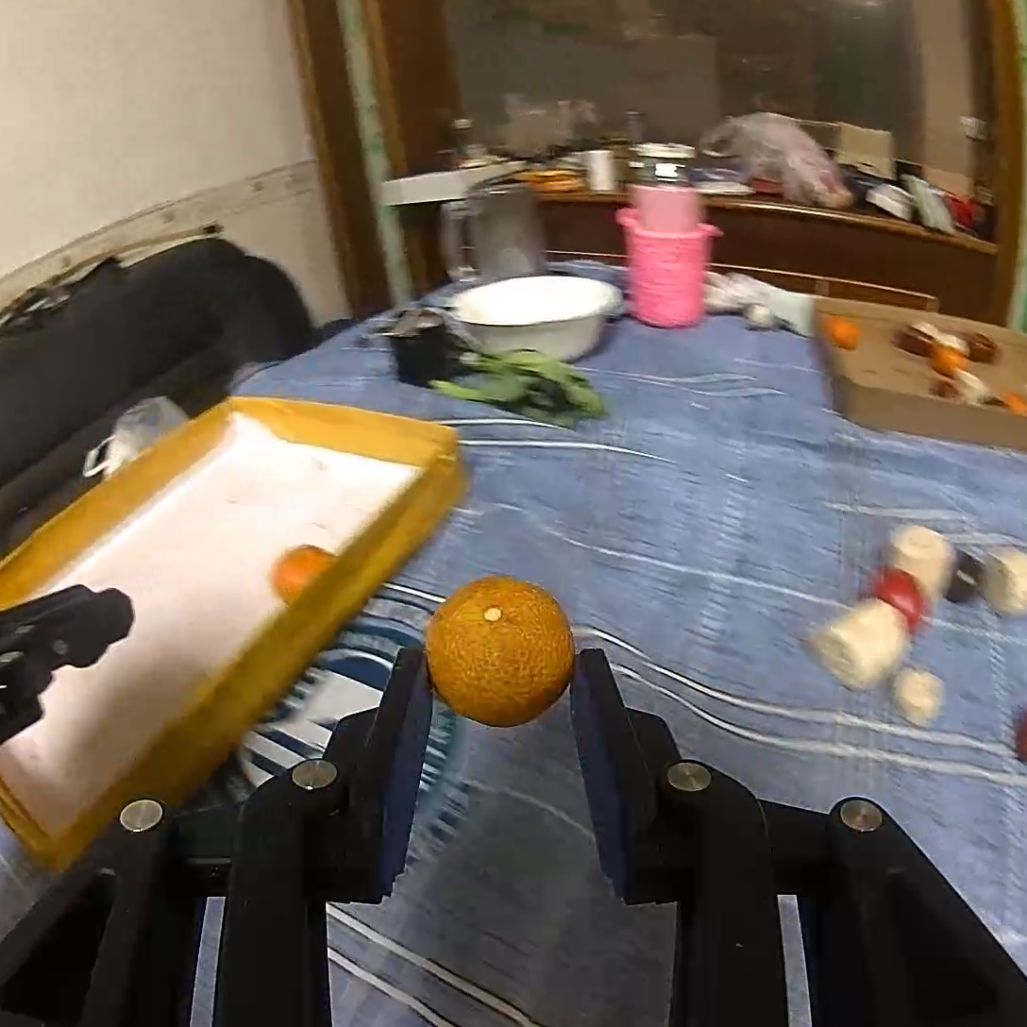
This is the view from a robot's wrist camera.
Question: Please work out how wide the orange at column 500, row 637 is. Measure in inches. Return JSON.
Answer: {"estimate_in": 1.1}

Question: Ranking the blue cloth and the orange at column 500, row 637 by distance from the camera, which comes out farther? Return JSON.
Answer: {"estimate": "blue cloth"}

